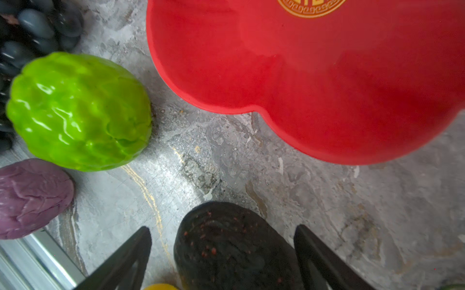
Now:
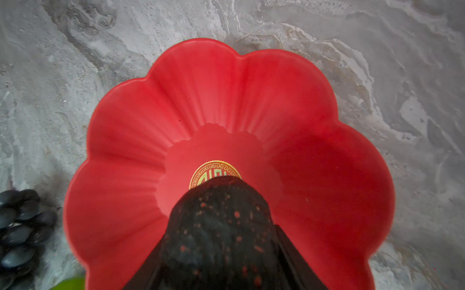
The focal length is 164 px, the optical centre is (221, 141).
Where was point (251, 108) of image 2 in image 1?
out of view
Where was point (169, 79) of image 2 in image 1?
out of view
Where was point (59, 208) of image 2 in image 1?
[86, 13]
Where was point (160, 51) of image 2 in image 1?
out of view
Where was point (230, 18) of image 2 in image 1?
out of view
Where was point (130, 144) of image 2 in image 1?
out of view
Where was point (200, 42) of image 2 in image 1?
out of view
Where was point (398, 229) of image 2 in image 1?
out of view
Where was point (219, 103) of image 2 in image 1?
out of view
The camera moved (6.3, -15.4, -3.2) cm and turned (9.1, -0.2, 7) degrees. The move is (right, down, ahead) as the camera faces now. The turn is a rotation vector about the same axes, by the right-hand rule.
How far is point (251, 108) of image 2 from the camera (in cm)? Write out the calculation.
Match in image 1: out of view, so can't triangulate
Estimated depth ≈ 16.2 cm
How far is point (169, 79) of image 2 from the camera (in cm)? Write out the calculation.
Match in image 1: out of view, so can't triangulate
Estimated depth ≈ 15.4 cm
